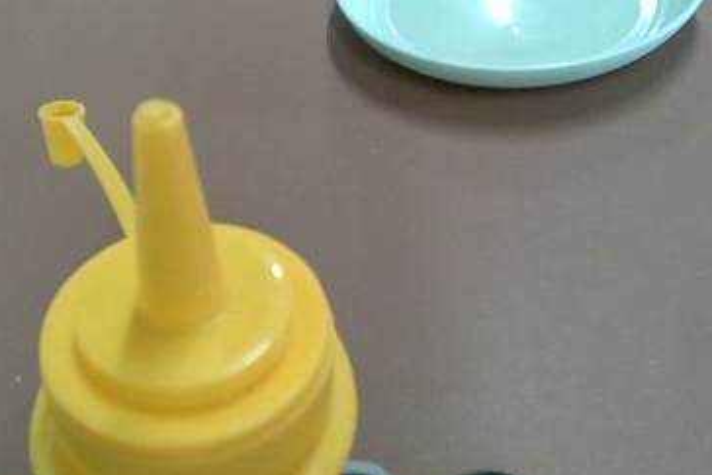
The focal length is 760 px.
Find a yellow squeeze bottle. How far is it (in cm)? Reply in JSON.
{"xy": [192, 423], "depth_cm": 8.7}
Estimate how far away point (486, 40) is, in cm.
40.0
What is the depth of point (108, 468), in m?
0.088
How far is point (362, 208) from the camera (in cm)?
33.9
